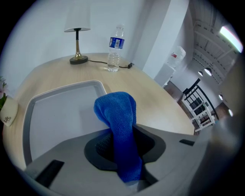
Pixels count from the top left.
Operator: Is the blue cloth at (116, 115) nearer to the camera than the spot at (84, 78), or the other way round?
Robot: blue cloth at (116, 115)
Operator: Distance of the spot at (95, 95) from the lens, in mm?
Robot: 147
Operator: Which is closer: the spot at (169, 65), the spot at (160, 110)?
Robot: spot at (160, 110)
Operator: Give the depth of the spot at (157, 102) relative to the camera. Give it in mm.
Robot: 237
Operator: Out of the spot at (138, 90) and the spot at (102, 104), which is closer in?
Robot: spot at (102, 104)
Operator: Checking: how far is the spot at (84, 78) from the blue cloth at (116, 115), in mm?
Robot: 206
